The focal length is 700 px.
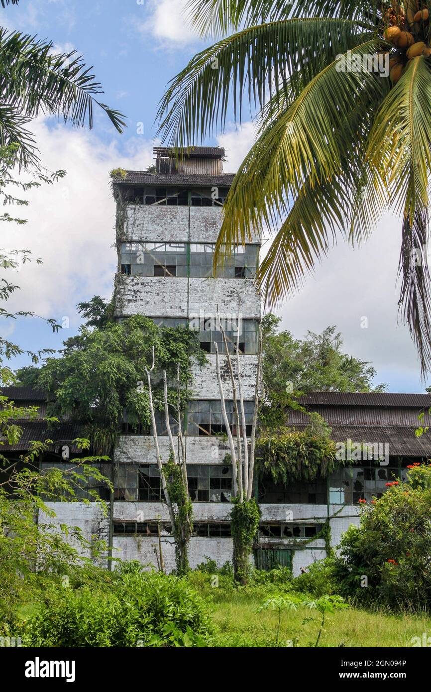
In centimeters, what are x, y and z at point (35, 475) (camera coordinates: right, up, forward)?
(-209, -151, 814)

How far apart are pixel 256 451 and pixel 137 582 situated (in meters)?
18.1

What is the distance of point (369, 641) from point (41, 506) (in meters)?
6.00

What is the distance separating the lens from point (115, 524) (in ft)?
87.0

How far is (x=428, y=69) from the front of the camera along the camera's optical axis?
6.15 meters

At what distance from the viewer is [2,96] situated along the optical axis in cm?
798

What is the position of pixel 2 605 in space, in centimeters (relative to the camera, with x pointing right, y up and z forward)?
(-228, -277, 749)

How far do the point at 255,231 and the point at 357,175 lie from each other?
1.20 meters

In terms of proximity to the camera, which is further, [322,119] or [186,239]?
[186,239]

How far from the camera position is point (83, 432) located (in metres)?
26.3

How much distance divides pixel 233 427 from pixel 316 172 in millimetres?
21831

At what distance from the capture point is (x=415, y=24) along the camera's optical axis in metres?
6.41

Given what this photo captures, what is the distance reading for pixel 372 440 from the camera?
2642 cm

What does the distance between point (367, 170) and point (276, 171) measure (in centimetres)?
155

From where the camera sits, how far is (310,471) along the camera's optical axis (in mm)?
25641

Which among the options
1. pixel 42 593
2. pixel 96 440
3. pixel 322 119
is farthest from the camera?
pixel 96 440

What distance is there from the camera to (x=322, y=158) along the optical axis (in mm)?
5879

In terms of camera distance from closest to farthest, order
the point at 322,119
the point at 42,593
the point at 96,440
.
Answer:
the point at 322,119 < the point at 42,593 < the point at 96,440

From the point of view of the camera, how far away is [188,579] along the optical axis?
71.2 feet

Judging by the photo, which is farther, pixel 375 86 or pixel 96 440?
pixel 96 440

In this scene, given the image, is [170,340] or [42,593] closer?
[42,593]

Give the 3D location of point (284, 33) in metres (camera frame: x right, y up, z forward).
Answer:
(0.69, 3.09, 6.93)

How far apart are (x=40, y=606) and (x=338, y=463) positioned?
1882cm
